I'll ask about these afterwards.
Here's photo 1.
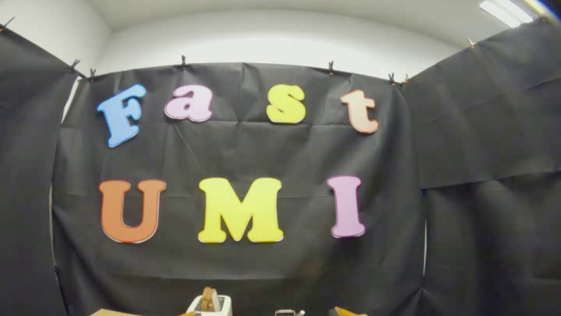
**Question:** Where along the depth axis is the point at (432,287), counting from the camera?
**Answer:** Roughly 92.0 cm

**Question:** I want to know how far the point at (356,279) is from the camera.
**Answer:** Roughly 96.0 cm

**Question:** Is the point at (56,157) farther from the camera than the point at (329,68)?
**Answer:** Nope

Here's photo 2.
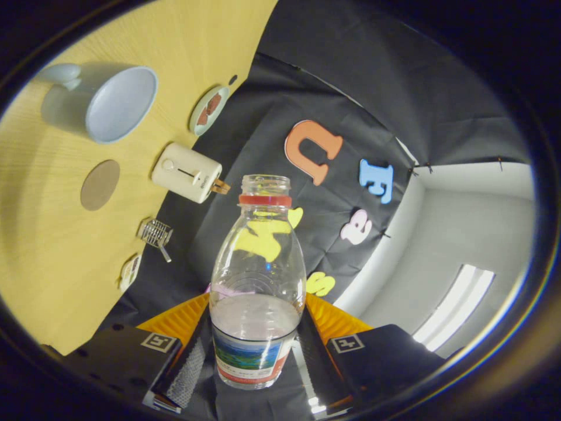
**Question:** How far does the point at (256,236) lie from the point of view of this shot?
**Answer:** Roughly 9.8 cm

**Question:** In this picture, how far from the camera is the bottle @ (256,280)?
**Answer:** Roughly 9.1 cm

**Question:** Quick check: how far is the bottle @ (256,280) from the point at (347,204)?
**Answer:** Roughly 111.0 cm

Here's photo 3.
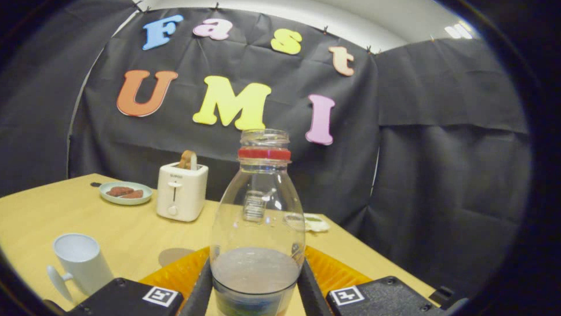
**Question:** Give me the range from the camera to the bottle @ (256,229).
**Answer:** Roughly 9.2 cm

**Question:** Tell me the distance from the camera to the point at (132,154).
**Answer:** Roughly 72.0 cm

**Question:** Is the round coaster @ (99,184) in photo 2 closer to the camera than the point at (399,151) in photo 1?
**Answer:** Yep

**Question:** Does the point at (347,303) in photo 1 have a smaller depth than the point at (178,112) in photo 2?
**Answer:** Nope

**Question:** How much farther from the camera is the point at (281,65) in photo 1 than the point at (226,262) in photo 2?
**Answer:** 125.2 cm

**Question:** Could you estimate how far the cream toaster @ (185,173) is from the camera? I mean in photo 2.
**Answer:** Roughly 46.4 cm

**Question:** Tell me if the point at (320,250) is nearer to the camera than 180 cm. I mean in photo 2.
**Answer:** Yep

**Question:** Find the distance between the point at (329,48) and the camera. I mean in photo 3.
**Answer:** Roughly 104.8 cm

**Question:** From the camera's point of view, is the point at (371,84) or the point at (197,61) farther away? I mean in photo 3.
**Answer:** The point at (371,84)

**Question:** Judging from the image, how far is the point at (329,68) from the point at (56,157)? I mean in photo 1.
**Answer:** Roughly 156.4 cm

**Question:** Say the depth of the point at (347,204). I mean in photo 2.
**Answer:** Roughly 111.8 cm

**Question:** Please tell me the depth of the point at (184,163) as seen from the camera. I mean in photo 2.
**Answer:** Roughly 43.3 cm

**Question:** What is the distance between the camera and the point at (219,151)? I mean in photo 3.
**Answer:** Roughly 83.7 cm

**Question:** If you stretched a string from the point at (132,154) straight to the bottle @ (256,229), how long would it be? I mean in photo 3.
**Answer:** Roughly 94.2 cm

